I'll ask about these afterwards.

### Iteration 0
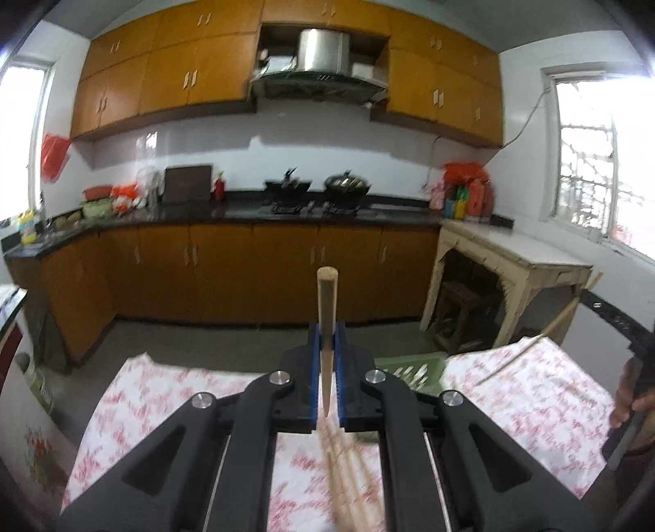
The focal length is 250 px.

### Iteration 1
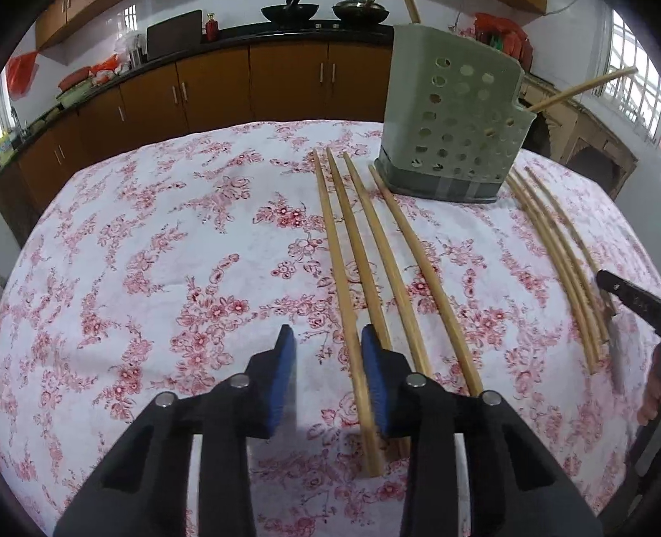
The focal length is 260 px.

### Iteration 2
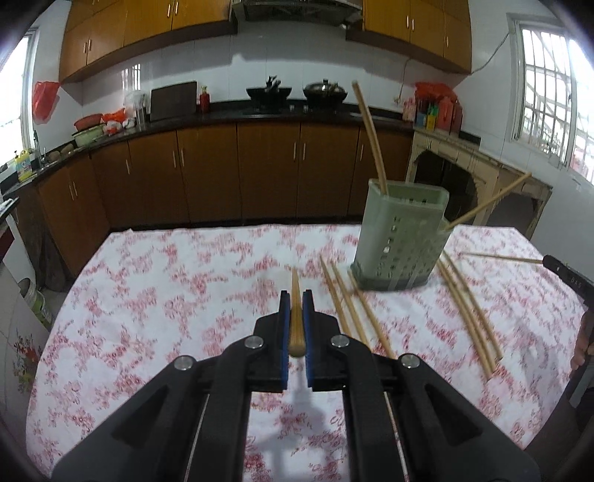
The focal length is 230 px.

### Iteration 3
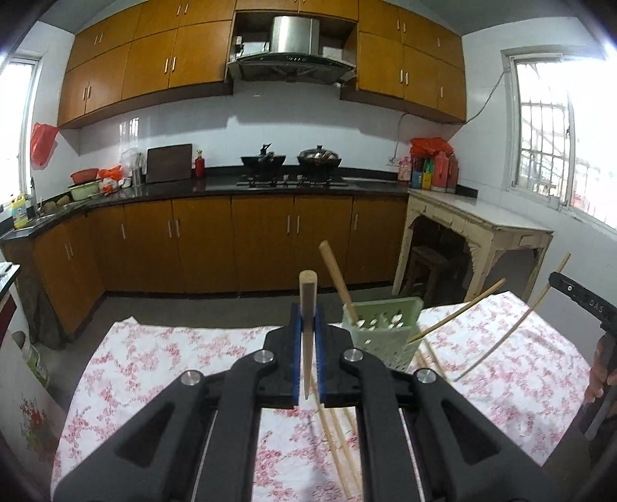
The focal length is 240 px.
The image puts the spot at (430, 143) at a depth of 1.80 metres.
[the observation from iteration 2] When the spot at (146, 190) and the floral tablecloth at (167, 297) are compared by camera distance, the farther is the spot at (146, 190).
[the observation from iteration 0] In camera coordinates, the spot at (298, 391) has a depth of 0.08 metres.
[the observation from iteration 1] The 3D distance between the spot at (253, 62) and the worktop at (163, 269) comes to 1.27 metres.
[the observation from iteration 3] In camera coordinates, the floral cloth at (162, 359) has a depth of 0.36 metres.
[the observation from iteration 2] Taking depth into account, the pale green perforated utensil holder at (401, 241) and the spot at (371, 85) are 1.95 metres apart.
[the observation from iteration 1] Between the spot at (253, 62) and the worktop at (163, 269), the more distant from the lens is the spot at (253, 62).
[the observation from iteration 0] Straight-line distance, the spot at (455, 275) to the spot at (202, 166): 2.03 metres.
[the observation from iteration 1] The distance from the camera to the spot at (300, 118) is 1.20 metres.
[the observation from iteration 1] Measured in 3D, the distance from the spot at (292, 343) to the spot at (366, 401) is 0.05 metres.
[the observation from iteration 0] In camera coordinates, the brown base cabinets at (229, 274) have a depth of 1.43 metres.
